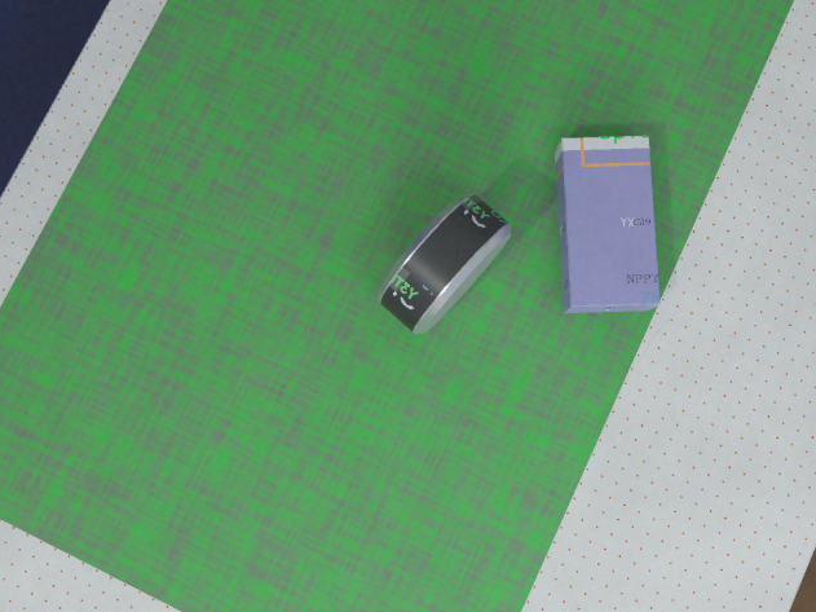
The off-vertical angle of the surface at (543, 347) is 90°.
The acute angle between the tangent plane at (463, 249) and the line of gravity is 82°.
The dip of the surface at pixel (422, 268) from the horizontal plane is 23°.
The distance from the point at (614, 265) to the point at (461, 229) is 11.0 centimeters.
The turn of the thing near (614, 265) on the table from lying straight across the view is 88°.
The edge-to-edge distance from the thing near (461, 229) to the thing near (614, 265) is 3.7 centimeters.
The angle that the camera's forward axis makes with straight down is 8°.
